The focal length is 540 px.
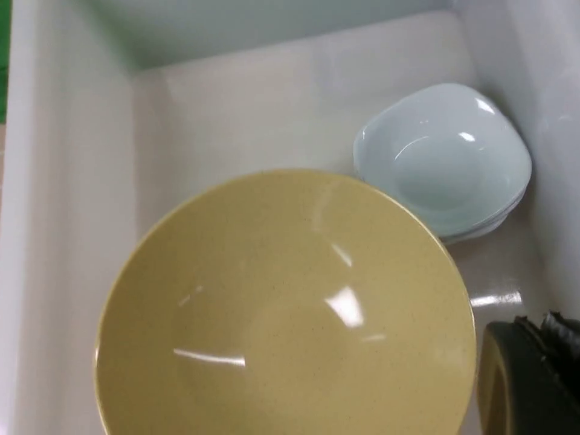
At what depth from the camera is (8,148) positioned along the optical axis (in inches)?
14.98

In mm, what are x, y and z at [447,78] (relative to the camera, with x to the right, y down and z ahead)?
(151, -133, 516)

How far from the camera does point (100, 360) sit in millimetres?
321

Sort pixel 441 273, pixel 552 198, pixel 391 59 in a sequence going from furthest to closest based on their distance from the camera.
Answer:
1. pixel 391 59
2. pixel 552 198
3. pixel 441 273

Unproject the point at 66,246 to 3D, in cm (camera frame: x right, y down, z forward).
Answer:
(-15.2, 2.0, 38.4)

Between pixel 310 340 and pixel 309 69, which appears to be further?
pixel 309 69

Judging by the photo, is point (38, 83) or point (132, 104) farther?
point (132, 104)

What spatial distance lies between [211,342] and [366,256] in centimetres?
12.3

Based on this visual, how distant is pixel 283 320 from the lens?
393 mm

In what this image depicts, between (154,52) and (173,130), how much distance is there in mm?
83

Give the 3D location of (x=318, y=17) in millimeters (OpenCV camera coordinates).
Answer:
(28, -196, 540)

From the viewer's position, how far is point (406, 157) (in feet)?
1.495

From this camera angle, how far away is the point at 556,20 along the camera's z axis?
0.360 metres

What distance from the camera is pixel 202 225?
0.365 meters

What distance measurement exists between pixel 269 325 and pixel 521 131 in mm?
254

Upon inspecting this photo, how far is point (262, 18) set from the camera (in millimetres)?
532

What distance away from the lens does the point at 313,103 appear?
1.736 ft

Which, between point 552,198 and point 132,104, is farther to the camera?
point 132,104

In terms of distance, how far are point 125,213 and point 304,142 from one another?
171mm

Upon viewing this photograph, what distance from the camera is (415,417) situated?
0.312 m

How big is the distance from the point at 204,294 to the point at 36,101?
0.179 m

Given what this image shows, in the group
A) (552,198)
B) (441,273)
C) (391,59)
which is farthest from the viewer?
(391,59)

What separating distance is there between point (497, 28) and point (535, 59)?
0.235 feet
